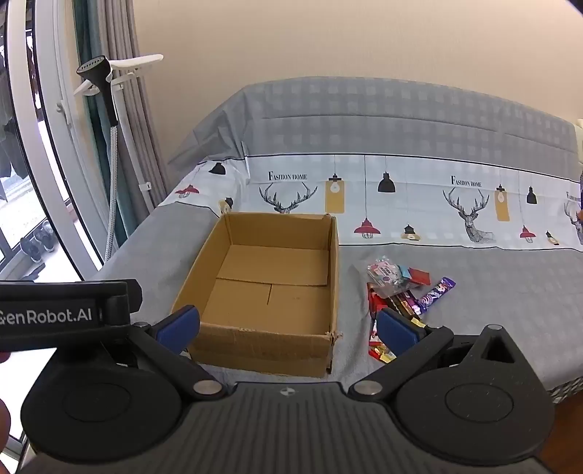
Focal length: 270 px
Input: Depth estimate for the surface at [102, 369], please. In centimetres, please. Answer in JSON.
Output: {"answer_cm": 5.5}
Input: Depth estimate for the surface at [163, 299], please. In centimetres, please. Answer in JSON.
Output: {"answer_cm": 46.6}
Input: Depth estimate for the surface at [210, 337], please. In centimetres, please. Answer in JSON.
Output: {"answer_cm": 43.9}
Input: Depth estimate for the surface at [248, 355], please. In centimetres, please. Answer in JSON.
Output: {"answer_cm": 45.5}
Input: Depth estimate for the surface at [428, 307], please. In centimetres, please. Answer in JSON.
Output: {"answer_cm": 56.2}
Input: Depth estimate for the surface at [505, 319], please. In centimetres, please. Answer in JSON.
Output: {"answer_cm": 49.0}
